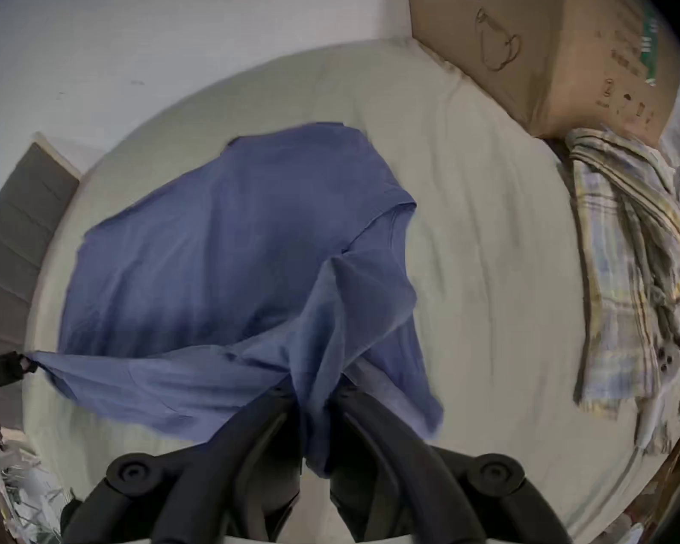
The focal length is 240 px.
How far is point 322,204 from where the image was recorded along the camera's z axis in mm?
247

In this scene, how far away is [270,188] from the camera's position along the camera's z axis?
0.864 feet

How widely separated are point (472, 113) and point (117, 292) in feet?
1.958

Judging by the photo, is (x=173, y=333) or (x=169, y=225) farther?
(x=169, y=225)

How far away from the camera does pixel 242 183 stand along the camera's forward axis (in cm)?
27.3

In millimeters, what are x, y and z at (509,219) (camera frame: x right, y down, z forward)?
(183, -57, 217)

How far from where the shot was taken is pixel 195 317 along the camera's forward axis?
0.225 m

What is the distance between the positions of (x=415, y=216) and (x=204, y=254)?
0.764 feet

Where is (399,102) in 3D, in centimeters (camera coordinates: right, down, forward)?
(10.1, -26.9, 32.2)

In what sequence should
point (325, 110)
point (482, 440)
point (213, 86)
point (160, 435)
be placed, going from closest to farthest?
point (482, 440), point (160, 435), point (325, 110), point (213, 86)

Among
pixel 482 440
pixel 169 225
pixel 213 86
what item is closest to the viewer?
pixel 482 440

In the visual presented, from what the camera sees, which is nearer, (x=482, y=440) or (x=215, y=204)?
(x=482, y=440)

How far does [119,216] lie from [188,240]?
9.97 inches

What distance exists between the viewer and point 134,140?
0.529 m

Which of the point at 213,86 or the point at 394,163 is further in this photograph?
the point at 213,86

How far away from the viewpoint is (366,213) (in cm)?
23.6

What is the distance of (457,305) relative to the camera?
0.194 m

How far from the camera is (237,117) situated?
38.7 centimetres

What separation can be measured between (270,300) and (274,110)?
1.187ft

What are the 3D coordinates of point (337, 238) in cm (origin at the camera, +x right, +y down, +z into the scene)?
(-0.2, -3.2, 22.9)

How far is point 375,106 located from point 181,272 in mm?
367

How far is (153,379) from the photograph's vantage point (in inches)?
7.20

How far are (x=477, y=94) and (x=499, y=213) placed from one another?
28.9cm
